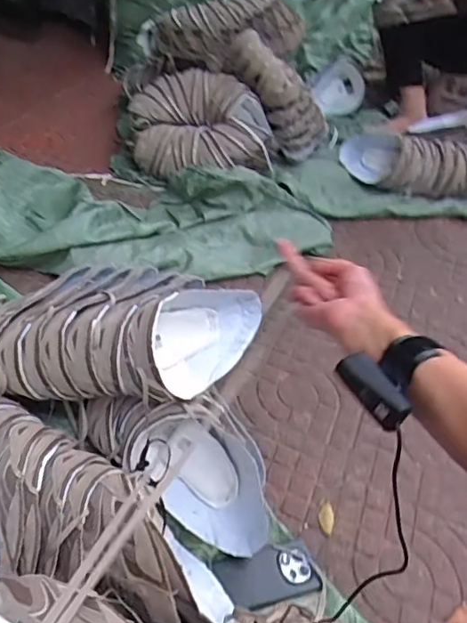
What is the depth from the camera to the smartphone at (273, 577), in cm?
80.9
